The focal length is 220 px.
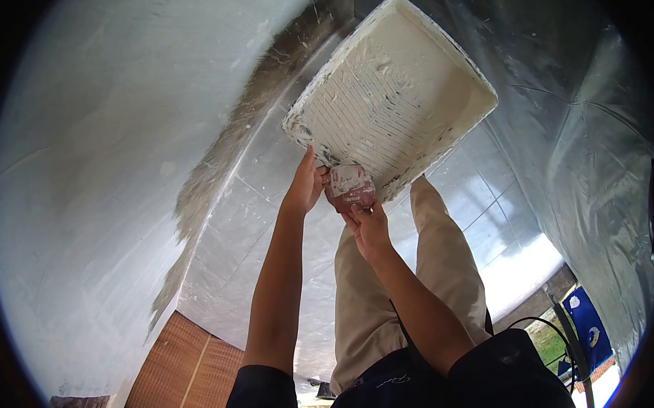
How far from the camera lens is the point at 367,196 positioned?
0.442m

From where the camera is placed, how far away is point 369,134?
42.9 cm

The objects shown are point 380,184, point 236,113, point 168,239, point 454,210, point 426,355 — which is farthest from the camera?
point 454,210

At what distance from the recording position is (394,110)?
0.399 m

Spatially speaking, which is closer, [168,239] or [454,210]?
[168,239]

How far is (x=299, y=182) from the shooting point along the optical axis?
37.8cm

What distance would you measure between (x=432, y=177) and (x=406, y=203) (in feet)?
0.586

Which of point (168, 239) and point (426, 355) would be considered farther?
point (168, 239)

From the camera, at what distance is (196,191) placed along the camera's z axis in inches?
26.12

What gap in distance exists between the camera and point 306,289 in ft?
4.453

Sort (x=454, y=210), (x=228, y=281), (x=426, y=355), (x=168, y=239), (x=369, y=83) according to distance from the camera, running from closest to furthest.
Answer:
1. (x=426, y=355)
2. (x=369, y=83)
3. (x=168, y=239)
4. (x=454, y=210)
5. (x=228, y=281)

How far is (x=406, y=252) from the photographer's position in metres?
1.107

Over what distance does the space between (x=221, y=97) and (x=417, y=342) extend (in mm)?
602

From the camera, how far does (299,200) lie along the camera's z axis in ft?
1.217

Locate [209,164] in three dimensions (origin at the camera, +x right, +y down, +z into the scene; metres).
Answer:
(-0.370, -0.125, 0.621)

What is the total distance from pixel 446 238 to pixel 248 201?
3.033 ft

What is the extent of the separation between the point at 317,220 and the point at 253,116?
59.3cm

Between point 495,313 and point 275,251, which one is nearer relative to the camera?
point 275,251

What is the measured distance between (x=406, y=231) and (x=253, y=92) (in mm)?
913

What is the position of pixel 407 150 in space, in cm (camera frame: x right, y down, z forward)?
(16.8, -11.2, 43.0)

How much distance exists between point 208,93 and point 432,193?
726 millimetres

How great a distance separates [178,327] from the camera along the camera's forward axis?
1.773 metres

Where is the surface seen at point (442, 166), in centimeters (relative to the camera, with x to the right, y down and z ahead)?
(52.0, -17.0, 89.2)
